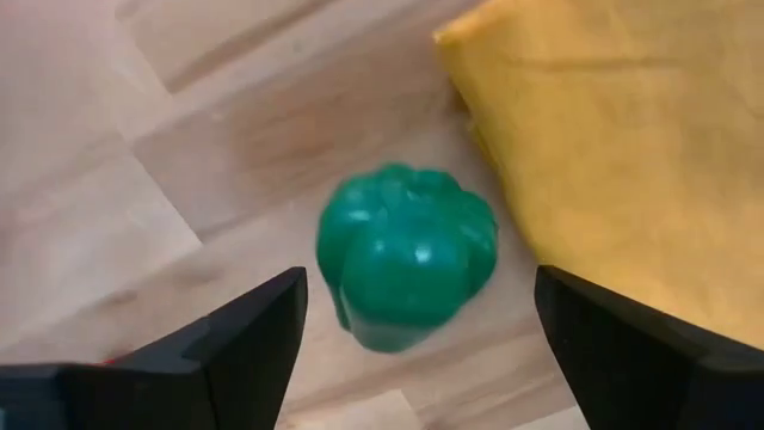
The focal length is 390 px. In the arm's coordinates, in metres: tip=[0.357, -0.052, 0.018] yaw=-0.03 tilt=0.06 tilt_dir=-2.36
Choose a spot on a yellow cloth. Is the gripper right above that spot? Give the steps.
Yellow cloth: pixel (611, 85)
Spot straight below the gripper: (427, 282)
Offset right in the image ≈ 0.046 m
Offset up in the image ≈ 0.051 m
Image right, in the arm's axes = (cos(yaw), sin(yaw)) = (cos(-0.03), sin(-0.03)) = (1.000, -0.030)
Image up, in the arm's axes = (-sin(yaw), cos(yaw)) = (0.030, 1.000)
Move = offset right * image right + offset up * image up = 0.046 * (1.000, -0.030) + 0.051 * (0.030, 1.000) = (0.048, 0.050) m
Goal = tip + move = (0.357, -0.052) + (0.048, 0.050) = (0.405, -0.002) m
Length of the move = sqrt(0.048^2 + 0.050^2) = 0.069 m
Lined up (within 0.02 m)? 0.069 >= 0.02, so no
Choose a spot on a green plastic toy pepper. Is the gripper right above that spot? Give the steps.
Green plastic toy pepper: pixel (407, 228)
Spot straight below the gripper: (427, 282)
Offset right in the image ≈ -0.006 m
Offset up in the image ≈ 0.022 m
Image right, in the arm's axes = (cos(yaw), sin(yaw)) = (cos(-0.03), sin(-0.03)) = (1.000, -0.030)
Image up, in the arm's axes = (-sin(yaw), cos(yaw)) = (0.030, 1.000)
Move = offset right * image right + offset up * image up = -0.006 * (1.000, -0.030) + 0.022 * (0.030, 1.000) = (-0.005, 0.022) m
Goal = tip + move = (0.357, -0.052) + (-0.005, 0.022) = (0.352, -0.030) m
Length of the move = sqrt((-0.005)^2 + 0.022^2) = 0.023 m
Lined up (within 0.02 m)? 0.023 >= 0.02, so no
